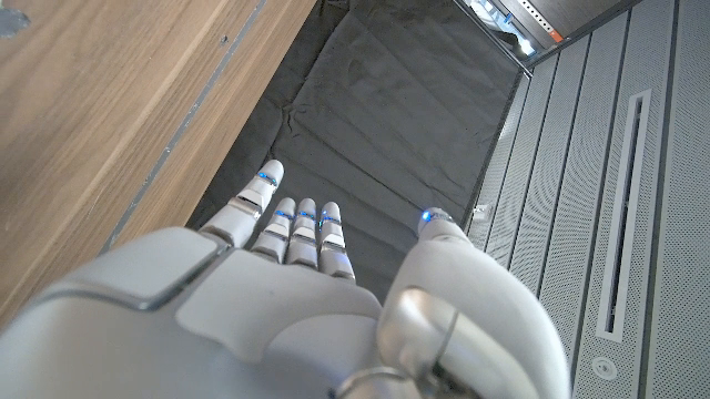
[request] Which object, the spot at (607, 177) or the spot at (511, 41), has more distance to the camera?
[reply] the spot at (511, 41)
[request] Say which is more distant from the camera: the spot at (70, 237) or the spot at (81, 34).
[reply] the spot at (70, 237)
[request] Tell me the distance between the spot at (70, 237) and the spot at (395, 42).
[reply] 3.1 ft
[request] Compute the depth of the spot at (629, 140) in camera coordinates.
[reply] 4.2 ft
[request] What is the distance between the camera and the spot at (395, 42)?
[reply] 2.9 ft
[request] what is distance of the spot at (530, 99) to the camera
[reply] 6.7 ft
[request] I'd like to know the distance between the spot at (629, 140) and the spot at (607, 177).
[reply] 0.7 ft
